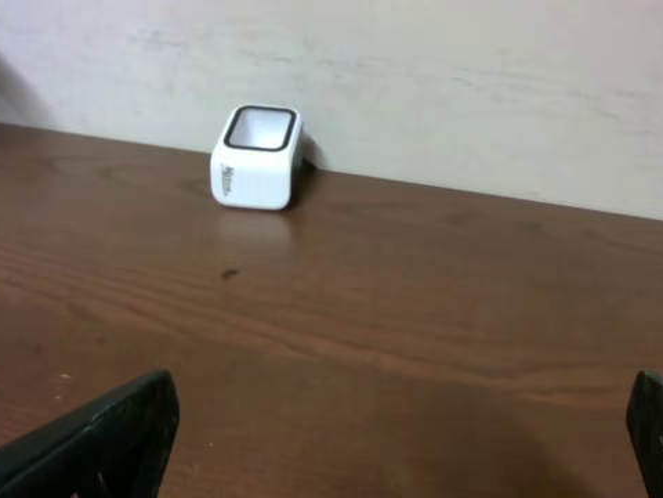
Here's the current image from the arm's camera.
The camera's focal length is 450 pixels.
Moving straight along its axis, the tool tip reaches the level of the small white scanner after 408 mm.
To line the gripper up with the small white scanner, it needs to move 156 mm to the left.
